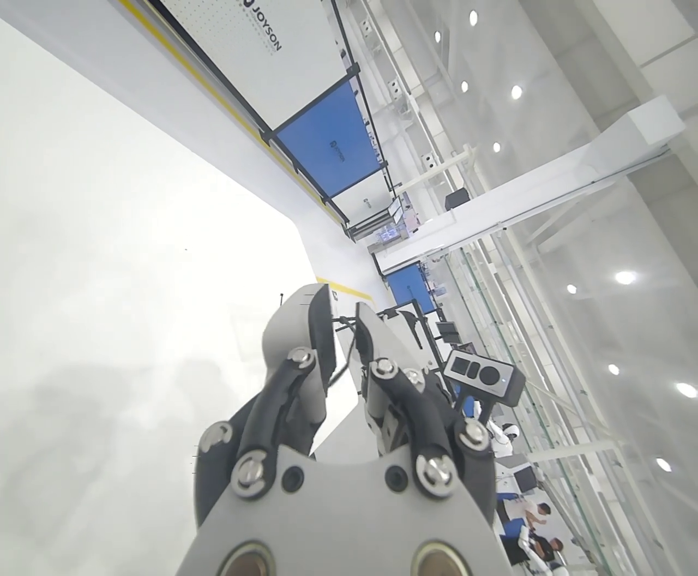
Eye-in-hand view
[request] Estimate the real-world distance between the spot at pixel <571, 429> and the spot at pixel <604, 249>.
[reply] That's roughly 332 cm.
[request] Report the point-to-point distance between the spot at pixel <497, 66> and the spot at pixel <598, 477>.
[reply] The distance is about 644 cm.
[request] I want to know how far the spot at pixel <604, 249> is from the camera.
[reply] It's 290 cm away.
